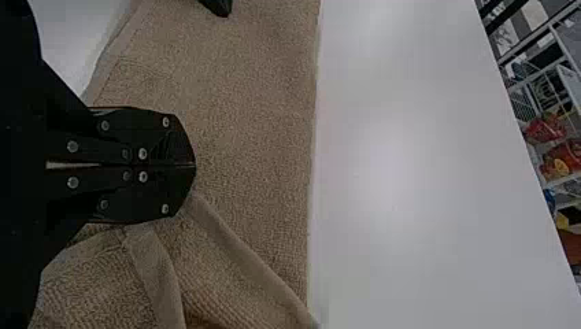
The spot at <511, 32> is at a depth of 3.09 meters.
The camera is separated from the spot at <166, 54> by 0.24 meters.
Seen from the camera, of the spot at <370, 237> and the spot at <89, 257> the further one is the spot at <370, 237>.
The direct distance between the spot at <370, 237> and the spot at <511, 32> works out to 3.88 meters.
